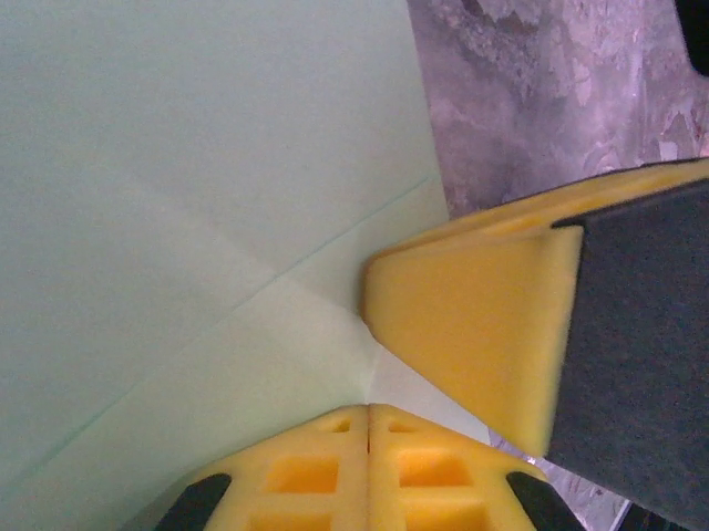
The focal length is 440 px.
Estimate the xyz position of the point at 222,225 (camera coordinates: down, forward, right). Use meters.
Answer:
(-0.006, 0.067, -0.021)

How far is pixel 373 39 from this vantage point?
0.264 ft

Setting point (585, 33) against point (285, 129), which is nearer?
point (285, 129)

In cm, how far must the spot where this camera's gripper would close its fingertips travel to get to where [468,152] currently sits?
6.8

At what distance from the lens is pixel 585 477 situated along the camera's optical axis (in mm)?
64

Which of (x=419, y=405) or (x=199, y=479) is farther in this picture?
(x=419, y=405)

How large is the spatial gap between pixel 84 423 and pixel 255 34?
0.200 feet

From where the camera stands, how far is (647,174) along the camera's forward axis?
8.0 centimetres

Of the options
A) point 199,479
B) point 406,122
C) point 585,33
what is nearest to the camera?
point 199,479

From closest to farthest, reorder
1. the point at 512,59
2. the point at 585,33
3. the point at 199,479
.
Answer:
the point at 199,479
the point at 512,59
the point at 585,33

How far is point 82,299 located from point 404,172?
0.063 meters

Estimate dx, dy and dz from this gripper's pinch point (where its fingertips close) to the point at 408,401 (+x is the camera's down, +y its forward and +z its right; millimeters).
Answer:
(-2, 13, 10)

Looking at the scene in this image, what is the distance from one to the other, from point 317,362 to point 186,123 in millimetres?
48

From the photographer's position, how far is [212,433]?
72 mm

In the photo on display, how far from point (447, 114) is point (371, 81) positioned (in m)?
0.023

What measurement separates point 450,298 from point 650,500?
41 mm

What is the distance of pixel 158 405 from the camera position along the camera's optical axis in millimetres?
65

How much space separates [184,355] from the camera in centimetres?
6.7

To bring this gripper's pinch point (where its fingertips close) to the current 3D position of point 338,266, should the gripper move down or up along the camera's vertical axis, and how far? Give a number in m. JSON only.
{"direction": "up", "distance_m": 0.035}

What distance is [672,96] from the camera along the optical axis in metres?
0.201

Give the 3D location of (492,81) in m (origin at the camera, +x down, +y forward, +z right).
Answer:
(-0.046, 0.107, 0.033)

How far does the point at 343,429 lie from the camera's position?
80mm

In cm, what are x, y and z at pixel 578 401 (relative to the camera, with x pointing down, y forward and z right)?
(1.9, 6.2, 3.1)

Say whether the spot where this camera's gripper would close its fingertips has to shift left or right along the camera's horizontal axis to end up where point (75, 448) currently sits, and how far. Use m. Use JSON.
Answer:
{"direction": "left", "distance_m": 0.040}

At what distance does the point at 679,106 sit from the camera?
210 millimetres

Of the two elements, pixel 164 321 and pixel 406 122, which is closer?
pixel 164 321

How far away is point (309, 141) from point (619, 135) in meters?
0.146
